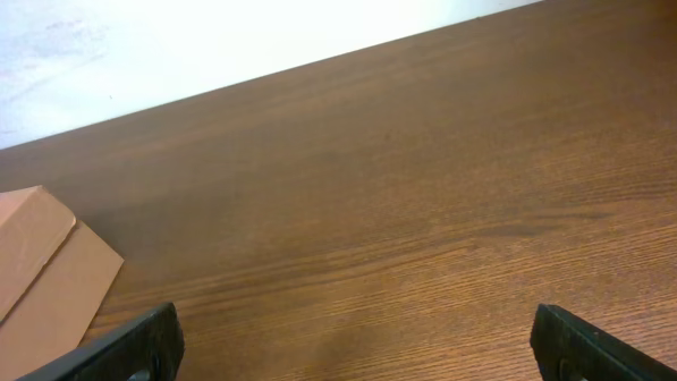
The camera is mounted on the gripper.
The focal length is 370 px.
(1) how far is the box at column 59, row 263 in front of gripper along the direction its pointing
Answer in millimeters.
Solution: 156 millimeters ahead.
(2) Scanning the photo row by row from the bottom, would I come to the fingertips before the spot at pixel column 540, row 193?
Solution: Yes.
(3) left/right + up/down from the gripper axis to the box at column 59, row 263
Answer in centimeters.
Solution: It's 23.1 centimeters to the left and 9.8 centimeters down in the gripper's frame.
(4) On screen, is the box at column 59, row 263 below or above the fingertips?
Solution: The box at column 59, row 263 appears above the fingertips in the photo.
